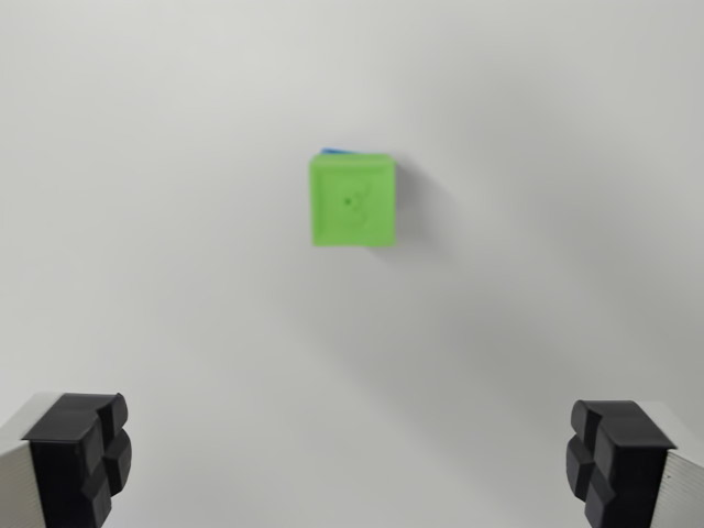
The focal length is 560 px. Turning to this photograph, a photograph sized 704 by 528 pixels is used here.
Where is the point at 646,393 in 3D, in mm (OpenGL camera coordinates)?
(260, -116, -511)

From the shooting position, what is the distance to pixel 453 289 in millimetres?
484

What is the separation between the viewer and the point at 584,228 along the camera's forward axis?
46.9 centimetres

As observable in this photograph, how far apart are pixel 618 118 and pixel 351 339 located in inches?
11.24

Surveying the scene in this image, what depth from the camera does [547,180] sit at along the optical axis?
1.504 feet

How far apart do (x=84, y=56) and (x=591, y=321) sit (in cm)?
47.0

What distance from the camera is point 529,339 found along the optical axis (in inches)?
19.57

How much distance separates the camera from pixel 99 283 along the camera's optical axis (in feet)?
1.584

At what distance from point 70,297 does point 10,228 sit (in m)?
0.074

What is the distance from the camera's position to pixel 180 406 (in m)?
0.515

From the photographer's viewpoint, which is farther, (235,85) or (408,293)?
(408,293)

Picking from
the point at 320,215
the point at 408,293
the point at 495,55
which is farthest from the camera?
the point at 408,293

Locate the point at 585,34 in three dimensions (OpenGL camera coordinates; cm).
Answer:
(17.2, 17.6, -42.8)

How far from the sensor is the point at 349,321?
0.493 meters

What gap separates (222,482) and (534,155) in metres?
0.412

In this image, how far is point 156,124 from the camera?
0.446 meters

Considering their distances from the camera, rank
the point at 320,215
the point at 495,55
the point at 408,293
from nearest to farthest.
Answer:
the point at 320,215
the point at 495,55
the point at 408,293

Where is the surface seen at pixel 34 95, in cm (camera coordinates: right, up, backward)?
(-25.6, 13.4, -44.0)

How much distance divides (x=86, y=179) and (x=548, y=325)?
41.0 centimetres

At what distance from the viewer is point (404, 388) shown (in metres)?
0.511

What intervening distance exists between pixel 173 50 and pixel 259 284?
0.197m

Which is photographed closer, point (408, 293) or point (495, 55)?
point (495, 55)
